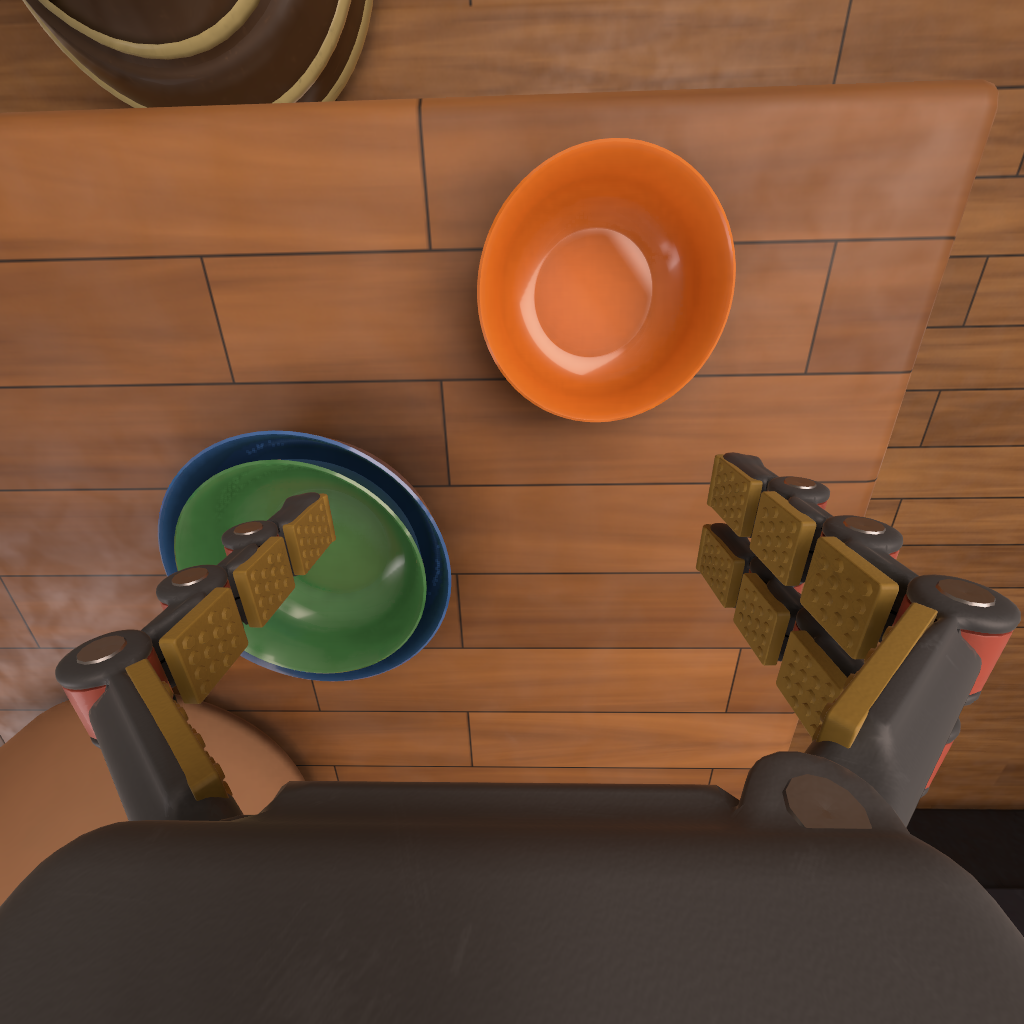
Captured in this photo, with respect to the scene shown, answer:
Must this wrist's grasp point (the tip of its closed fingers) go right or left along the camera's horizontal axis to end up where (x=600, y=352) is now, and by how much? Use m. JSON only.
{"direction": "right", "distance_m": 0.042}

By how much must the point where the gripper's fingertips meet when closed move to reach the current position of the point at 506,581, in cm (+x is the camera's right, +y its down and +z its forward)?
(-0.5, 4.4, 13.2)

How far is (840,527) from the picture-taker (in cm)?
10.6

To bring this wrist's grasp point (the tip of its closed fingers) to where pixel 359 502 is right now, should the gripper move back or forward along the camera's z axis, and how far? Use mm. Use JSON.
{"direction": "forward", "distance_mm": 95}

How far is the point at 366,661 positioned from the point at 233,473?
0.400ft

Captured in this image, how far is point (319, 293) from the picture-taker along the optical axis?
0.23 m

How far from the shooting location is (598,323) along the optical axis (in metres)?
0.23

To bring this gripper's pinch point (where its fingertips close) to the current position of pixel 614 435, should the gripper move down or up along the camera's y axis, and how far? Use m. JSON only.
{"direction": "up", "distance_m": 0.043}

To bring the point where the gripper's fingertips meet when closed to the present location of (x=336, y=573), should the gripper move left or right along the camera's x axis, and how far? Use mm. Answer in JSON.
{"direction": "left", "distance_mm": 108}

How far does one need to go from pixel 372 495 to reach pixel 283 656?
0.399 ft

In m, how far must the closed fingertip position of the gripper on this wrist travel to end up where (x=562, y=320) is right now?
0.11

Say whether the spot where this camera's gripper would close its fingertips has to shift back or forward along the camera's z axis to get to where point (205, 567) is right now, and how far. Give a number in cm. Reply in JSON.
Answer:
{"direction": "back", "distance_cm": 4.9}

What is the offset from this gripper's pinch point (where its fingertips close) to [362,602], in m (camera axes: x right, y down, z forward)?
(-0.093, 0.055, 0.120)

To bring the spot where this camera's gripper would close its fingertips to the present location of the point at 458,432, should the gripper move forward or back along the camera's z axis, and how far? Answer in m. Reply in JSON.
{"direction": "forward", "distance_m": 0.091}

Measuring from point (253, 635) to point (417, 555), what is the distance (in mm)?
117

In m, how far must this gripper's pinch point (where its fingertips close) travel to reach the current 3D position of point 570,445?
0.10

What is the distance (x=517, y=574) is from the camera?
29.8cm

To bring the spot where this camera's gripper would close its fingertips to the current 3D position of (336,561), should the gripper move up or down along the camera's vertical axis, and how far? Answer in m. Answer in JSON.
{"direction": "down", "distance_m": 0.029}

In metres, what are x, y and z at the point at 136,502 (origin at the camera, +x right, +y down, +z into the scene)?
(-0.226, -0.006, 0.283)

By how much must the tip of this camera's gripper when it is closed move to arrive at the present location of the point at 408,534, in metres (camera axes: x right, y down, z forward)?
(-0.052, 0.010, 0.061)
